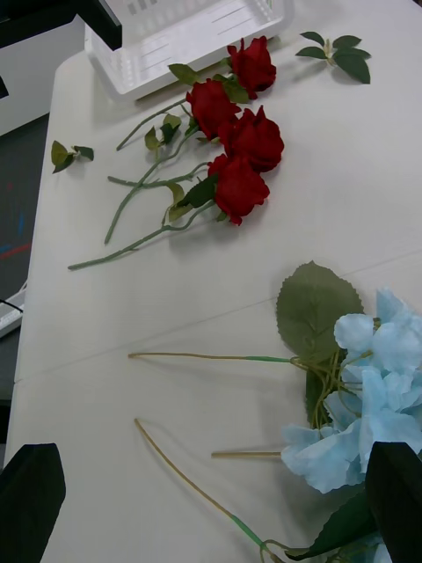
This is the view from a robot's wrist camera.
[request] Distance between point (20,424) and the slotted white plastic basket seen at (188,36) please
A. 168.7 centimetres
B. 79.5 centimetres
C. 17.6 centimetres
D. 37.4 centimetres
[reply] B
[request] Say the depth of point (96,102).
A. 21.7 centimetres
B. 11.7 centimetres
C. 75.3 centimetres
D. 40.5 centimetres
[reply] C
[request] In this picture, how far from the camera is point (205,261)?
A. 7.4 centimetres
B. 13.5 centimetres
C. 44.8 centimetres
D. 24.6 centimetres
[reply] C
[request] How much distance separates the camera from point (250,411)?
A. 15.7 centimetres
B. 34.2 centimetres
[reply] B
[request] Point (31,384) vs the slotted white plastic basket seen at (188,36): is the first one nearer the camera?
A. Yes
B. No
[reply] A
[request] Camera-to-point (390,411) range?
A. 69.9 centimetres
B. 23.4 centimetres
C. 120.8 centimetres
D. 40.5 centimetres
[reply] B
[request] Distance between point (390,411) and point (160,266) please
A. 20.8 centimetres
B. 13.5 centimetres
C. 32.0 centimetres
[reply] C
[request] Distance between point (250,411) and point (96,102) please
A. 72.4 centimetres
B. 203.0 centimetres
C. 339.8 centimetres
D. 121.2 centimetres
[reply] A
